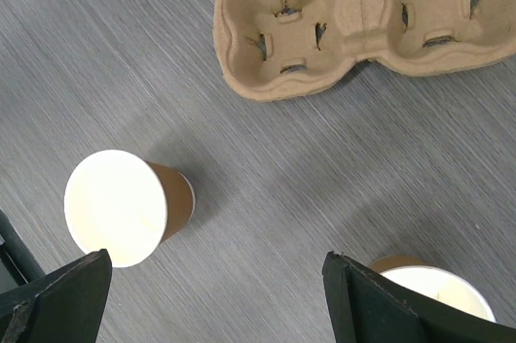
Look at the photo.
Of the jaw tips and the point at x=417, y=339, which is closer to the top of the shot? The jaw tips
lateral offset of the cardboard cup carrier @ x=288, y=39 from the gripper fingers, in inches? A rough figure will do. Right 2 in
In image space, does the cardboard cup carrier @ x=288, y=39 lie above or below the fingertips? Above
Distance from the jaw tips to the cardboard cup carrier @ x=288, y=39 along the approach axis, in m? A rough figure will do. 0.23 m
